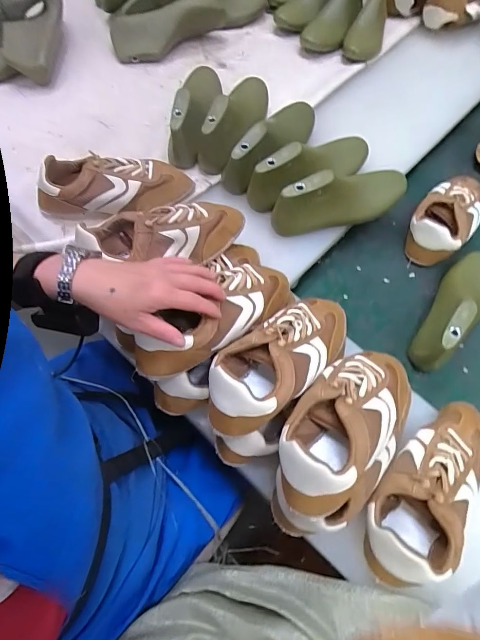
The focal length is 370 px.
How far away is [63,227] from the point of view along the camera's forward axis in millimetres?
598

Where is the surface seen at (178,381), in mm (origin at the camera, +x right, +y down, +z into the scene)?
(-73, 73, 440)

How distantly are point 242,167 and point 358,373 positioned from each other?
0.383m

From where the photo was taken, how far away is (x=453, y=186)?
0.697 metres

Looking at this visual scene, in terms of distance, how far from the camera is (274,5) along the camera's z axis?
84.3 cm

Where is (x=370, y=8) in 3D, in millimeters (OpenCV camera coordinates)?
(288, -687, 817)

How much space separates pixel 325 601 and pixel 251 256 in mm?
447

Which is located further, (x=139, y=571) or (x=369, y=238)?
(x=369, y=238)

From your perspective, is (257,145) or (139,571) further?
(257,145)

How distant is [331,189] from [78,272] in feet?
1.290

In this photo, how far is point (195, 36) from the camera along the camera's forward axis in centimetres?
79.9

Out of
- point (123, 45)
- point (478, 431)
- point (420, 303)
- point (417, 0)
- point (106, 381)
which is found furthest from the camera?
point (417, 0)

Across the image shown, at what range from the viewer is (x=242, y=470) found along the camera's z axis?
1.508 feet

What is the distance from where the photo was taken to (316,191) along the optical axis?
21.78 inches

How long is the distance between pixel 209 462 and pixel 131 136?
600mm

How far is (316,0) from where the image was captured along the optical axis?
2.705 ft

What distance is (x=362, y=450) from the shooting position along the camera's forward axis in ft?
1.204

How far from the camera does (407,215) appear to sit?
0.725 metres

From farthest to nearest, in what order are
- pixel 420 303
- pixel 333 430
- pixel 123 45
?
pixel 123 45 > pixel 420 303 > pixel 333 430

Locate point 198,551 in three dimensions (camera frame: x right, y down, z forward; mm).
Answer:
(-54, 300, 480)

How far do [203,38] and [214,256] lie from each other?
23.54 inches

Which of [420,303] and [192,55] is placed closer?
[420,303]

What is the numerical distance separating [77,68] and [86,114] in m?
0.157
